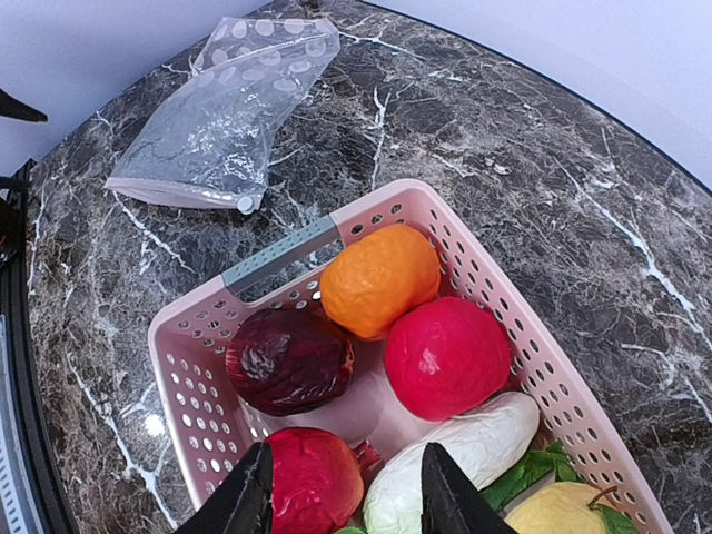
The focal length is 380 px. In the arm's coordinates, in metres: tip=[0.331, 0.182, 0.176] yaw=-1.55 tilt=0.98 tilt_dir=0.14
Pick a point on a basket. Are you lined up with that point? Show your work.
Basket: pixel (278, 258)
Going straight down, the gripper lands at: (386, 463)
Gap right in the image ~ -0.058 m
Gap up in the image ~ 0.121 m
Image right, in the arm's axes = (cos(yaw), sin(yaw)) = (cos(-1.55), sin(-1.55)) = (0.021, -1.000)
Image up, in the arm's axes = (-sin(yaw), cos(yaw)) = (1.000, 0.021)
Move = gap right * image right + gap up * image up = -0.058 * (0.021, -1.000) + 0.121 * (1.000, 0.021) = (0.120, 0.061) m
New position = tip + move = (0.331, 0.182) + (0.120, 0.061) = (0.451, 0.243) m
Distance to move = sqrt(0.120**2 + 0.061**2) = 0.135 m
Lined up (within 0.02 m)? 0.135 >= 0.02, so no
